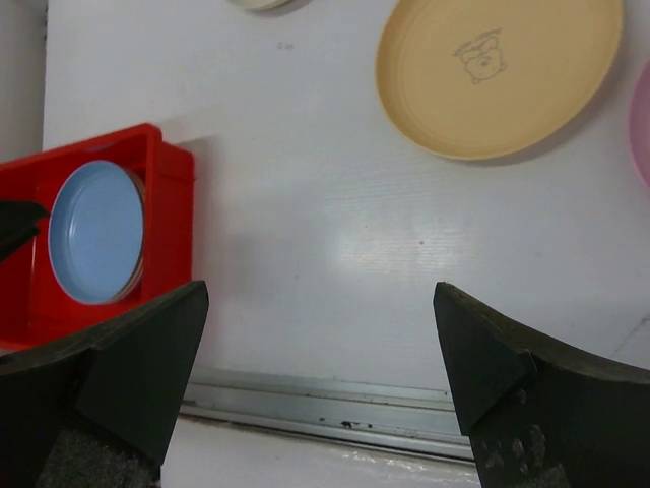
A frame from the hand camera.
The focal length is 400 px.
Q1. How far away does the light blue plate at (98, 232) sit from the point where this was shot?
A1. Approximately 22.8 inches

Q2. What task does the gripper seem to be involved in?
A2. It seems to be sorting plates or putting them into a red container.

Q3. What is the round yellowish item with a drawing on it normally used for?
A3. Serving or holding food

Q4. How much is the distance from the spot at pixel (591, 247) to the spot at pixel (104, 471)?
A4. Approximately 13.5 inches

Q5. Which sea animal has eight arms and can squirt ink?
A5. An octopus

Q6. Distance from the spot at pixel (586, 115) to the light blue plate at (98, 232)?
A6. Approximately 24.2 inches

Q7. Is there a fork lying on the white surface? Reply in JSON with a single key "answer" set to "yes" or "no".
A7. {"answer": "no"}

